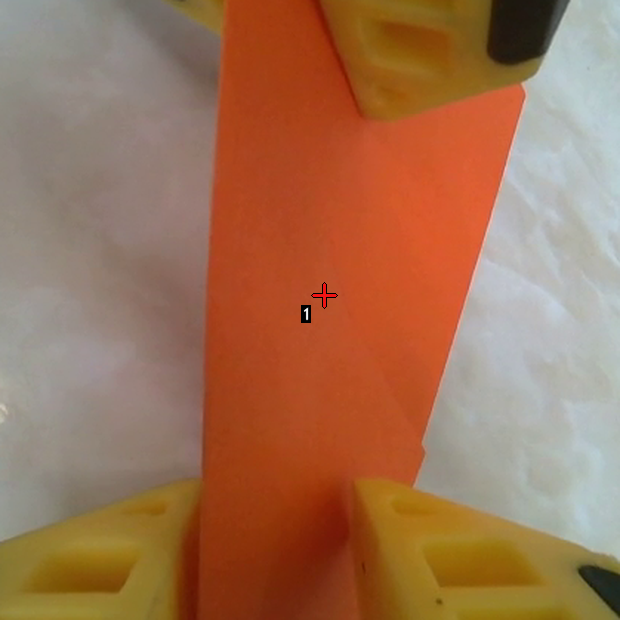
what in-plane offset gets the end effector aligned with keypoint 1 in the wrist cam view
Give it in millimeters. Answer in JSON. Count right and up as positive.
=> {"right_mm": 7, "up_mm": 30}
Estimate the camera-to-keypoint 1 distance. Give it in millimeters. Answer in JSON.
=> {"value_mm": 94}
